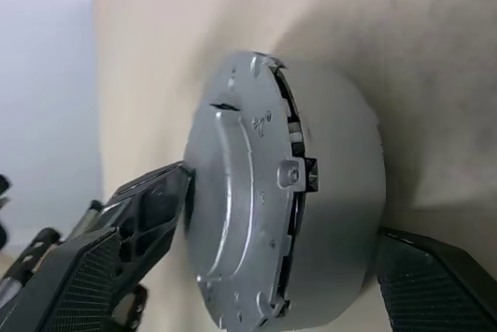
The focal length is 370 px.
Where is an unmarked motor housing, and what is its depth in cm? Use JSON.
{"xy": [284, 151], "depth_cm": 8.4}
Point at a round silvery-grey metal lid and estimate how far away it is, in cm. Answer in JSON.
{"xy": [248, 176], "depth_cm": 10.0}
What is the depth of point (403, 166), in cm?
9.8
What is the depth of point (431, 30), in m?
0.092
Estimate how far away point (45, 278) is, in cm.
6.9
